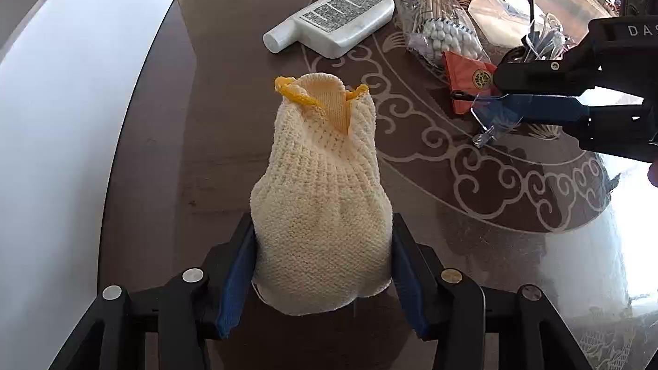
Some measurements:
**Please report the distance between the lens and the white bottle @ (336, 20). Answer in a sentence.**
It's 192 mm away.

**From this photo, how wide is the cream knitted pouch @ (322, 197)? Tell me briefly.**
roughly 51 mm

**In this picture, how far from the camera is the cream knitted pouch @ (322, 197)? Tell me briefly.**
Roughly 99 mm from the viewpoint.

